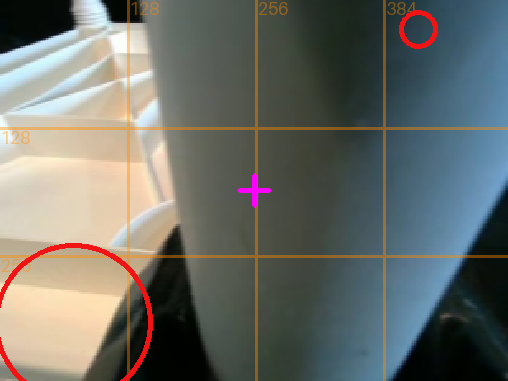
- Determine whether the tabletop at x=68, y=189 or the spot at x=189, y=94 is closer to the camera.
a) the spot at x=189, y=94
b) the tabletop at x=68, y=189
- a)
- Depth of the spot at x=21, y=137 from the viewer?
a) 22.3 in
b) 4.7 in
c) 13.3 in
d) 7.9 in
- d)
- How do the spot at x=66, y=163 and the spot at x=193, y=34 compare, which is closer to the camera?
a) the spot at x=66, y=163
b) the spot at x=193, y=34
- b)
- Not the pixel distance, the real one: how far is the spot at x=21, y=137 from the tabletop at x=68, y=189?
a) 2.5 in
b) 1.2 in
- a)
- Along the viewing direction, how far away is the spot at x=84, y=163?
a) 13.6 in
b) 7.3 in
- b)
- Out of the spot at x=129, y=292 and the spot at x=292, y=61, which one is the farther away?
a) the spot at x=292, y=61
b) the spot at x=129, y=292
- b)
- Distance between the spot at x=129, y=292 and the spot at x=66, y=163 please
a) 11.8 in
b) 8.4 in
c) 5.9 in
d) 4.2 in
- c)
